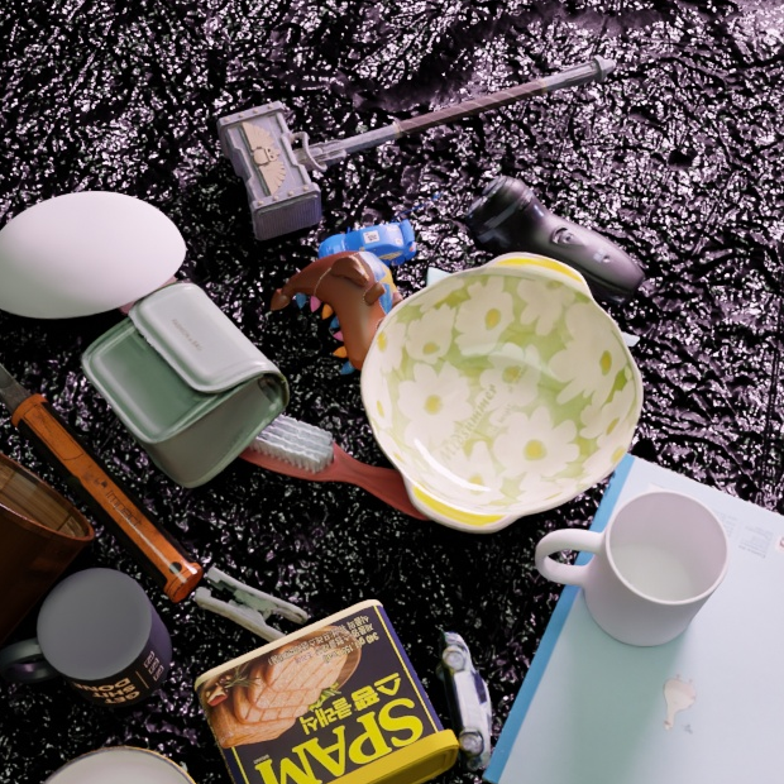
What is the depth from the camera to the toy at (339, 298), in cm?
86.1
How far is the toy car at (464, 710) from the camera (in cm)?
74.0
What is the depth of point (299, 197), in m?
0.90
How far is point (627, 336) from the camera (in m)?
0.86
